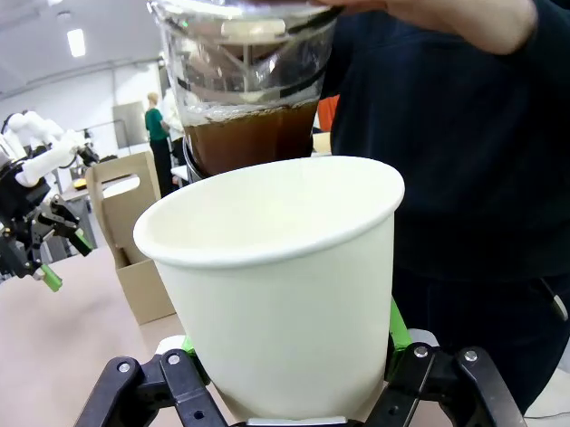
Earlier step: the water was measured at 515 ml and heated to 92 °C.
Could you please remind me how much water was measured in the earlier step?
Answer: The water was measured at 515 ml.
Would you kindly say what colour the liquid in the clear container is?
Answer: Dark brown
Quick sanity check: the spot near 278,282 more than 4.1 cm out from the camera?
Answer: yes
What's the additional depth of pixel 151,49 compared with pixel 268,409? I need it in cm. Just the number.
Answer: 485.6
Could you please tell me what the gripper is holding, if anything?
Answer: A white cup
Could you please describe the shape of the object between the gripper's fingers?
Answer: It is round and open at the top, with sides that taper towards the base.
